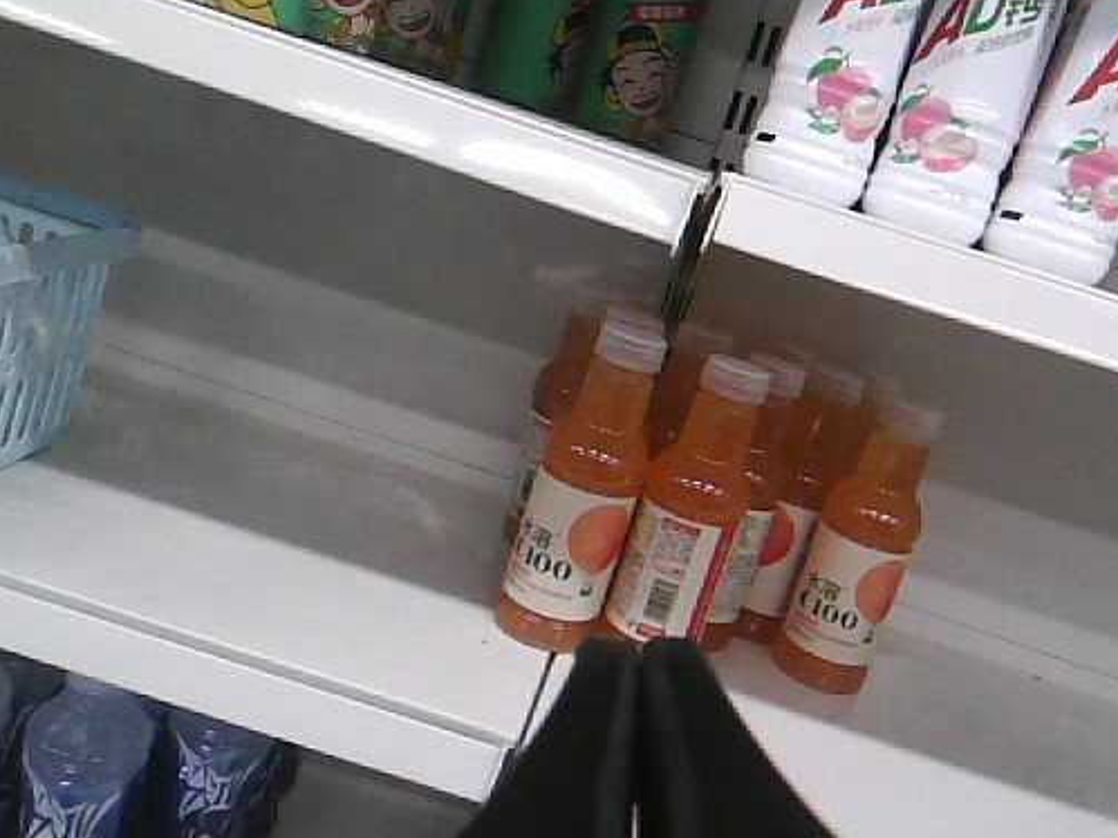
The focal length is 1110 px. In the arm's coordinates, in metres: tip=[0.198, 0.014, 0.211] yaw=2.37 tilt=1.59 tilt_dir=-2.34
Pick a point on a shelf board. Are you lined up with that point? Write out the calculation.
Shelf board: at (621, 187)
Going straight down, the gripper lands: below the image
Offset right in the image ~ -0.006 m
Offset up in the image ~ 0.383 m
Image right, in the arm's axes = (cos(yaw), sin(yaw)) = (cos(2.37), sin(2.37)) = (-0.717, 0.697)
Image up, in the arm's axes = (-sin(yaw), cos(yaw)) = (-0.697, -0.717)
Move = offset right * image right + offset up * image up = -0.006 * (-0.717, 0.697) + 0.383 * (-0.697, -0.717) = (-0.263, -0.279) m
New position = tip + move = (0.198, 0.014) + (-0.263, -0.279) = (-0.065, -0.265) m
Distance to move = sqrt((-0.263)**2 + (-0.279)**2) = 0.383 m
Lined up (within 0.02 m)? 0.383 >= 0.02, so no
